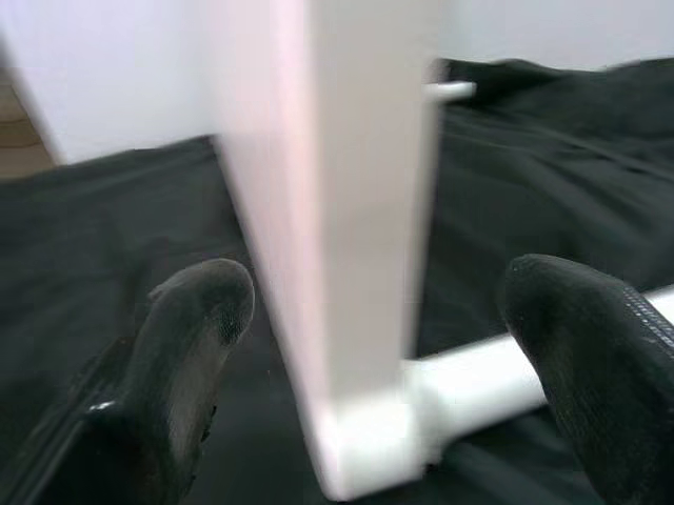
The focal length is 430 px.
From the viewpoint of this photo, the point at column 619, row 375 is 6.5 centimetres away.
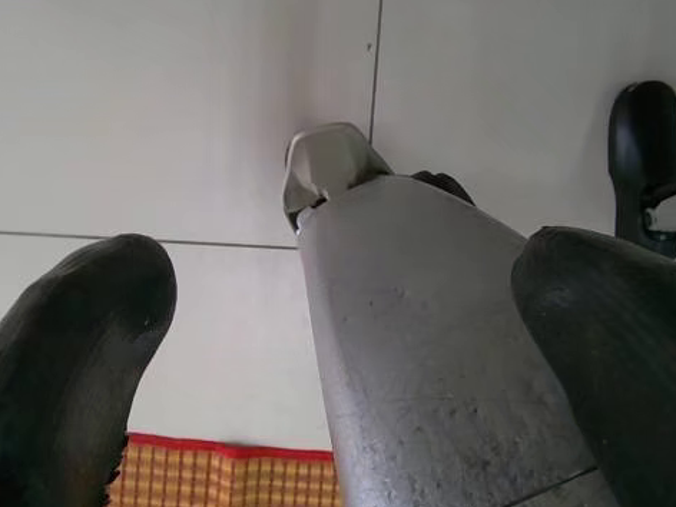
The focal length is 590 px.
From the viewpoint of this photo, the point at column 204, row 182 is 62.7 centimetres away.
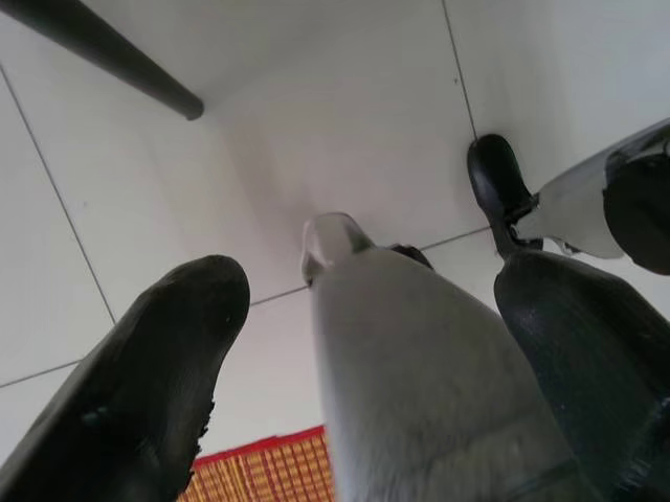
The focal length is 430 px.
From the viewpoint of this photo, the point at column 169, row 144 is 59.7 centimetres away.
